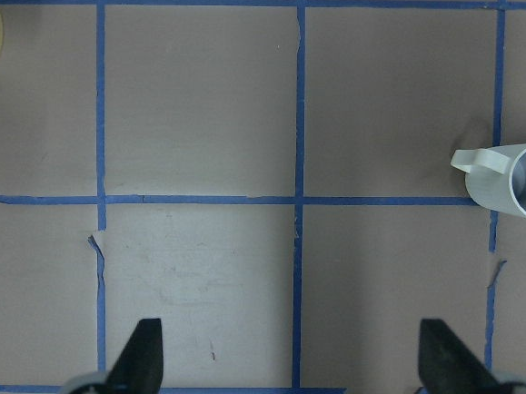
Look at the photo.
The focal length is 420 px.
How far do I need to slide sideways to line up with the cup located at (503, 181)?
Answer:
right by 0.237 m
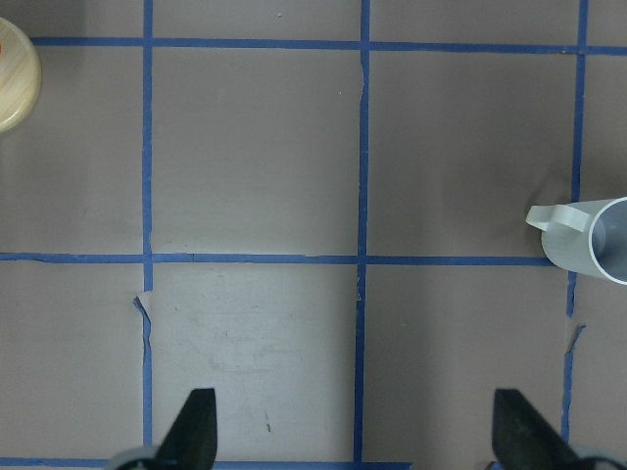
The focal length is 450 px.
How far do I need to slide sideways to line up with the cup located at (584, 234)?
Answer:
right by 0.235 m
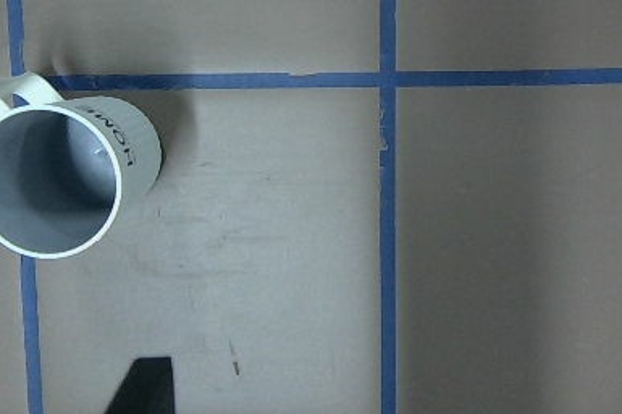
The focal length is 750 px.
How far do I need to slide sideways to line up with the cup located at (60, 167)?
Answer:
left by 0.198 m
